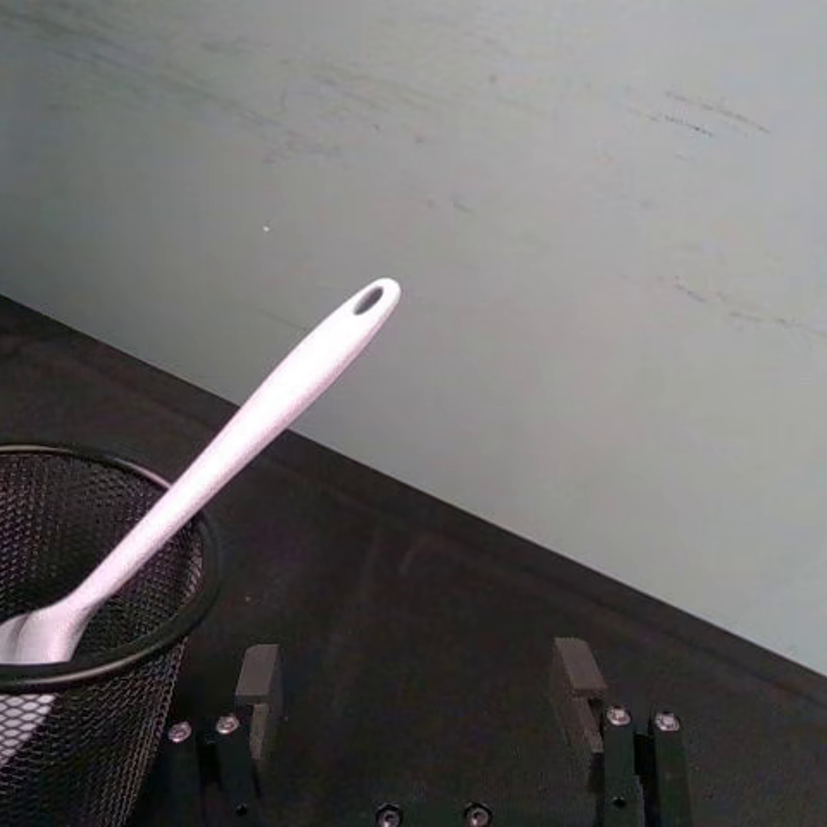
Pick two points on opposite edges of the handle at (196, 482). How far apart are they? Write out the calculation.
Physical size ≈ 13.7 cm
Edge pixels: (63, 616), (396, 283)
Size in pixels = √((396 - 63)² + (616 - 283)²) = 471 px
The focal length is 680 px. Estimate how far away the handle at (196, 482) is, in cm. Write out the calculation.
Depth = focal length · physical size / size in pixels = 680 · 13.7 / 471 = 19.8 cm
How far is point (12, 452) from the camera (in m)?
0.198
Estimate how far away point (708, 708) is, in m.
0.360
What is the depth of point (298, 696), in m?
0.289
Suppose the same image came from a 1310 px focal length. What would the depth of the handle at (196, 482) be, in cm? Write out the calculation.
Depth = focal length · physical size / size in pixels = 1310 · 13.7 / 471 = 38.1 cm
